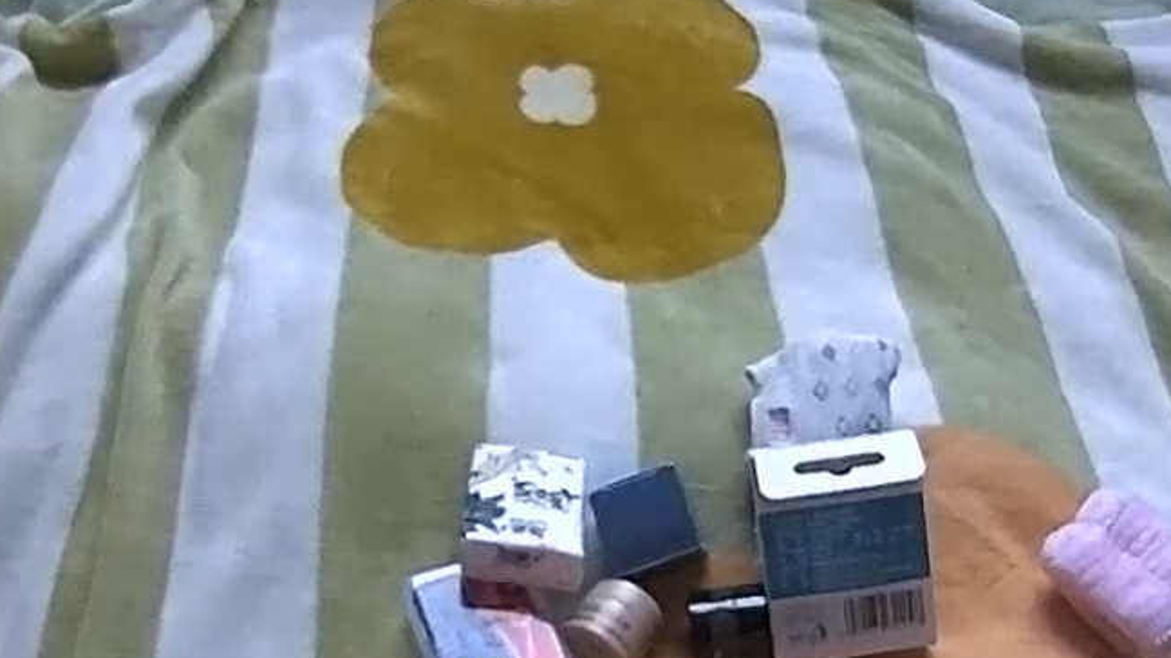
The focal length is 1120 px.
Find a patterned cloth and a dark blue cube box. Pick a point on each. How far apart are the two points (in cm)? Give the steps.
Patterned cloth: pixel (823, 389), depth ≈ 48.0 cm
Dark blue cube box: pixel (651, 521), depth ≈ 46.6 cm
Offset across the image ≈ 9.3 cm
Depth offset = 48.0 - 46.6 = 1.4 cm
Distance = √(offset across the image² + depth offset²) = √(9.3² + 1.4²) = 9.4 cm
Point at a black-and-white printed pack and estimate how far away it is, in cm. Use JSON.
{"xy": [524, 507], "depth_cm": 45.4}
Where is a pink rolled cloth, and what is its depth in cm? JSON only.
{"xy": [1142, 579], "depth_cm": 43.8}
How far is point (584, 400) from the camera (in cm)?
52.0
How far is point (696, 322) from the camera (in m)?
0.554
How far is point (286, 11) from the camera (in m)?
0.687
